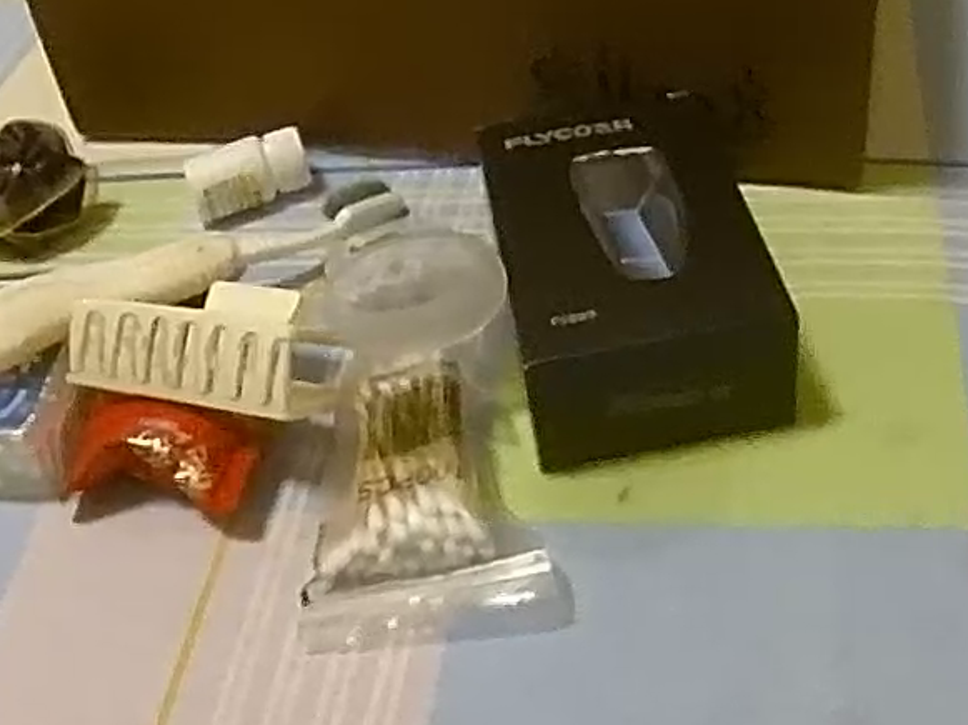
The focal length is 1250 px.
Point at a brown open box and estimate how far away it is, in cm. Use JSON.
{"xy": [452, 12], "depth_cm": 42.4}
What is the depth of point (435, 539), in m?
0.34
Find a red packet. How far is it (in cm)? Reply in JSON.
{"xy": [164, 452], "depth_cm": 35.9}
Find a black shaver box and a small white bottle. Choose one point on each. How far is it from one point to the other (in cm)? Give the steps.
Black shaver box: pixel (643, 295), depth: about 35.7 cm
Small white bottle: pixel (245, 174), depth: about 46.0 cm
Gap in the image plane: about 16.3 cm
Depth gap = 46.0 - 35.7 = 10.3 cm
Straight-line distance = sqrt(gap in the image plane^2 + depth gap^2) = sqrt(16.3^2 + 10.3^2) = 19.3 cm
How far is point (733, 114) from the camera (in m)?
0.43
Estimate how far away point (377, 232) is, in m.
0.44
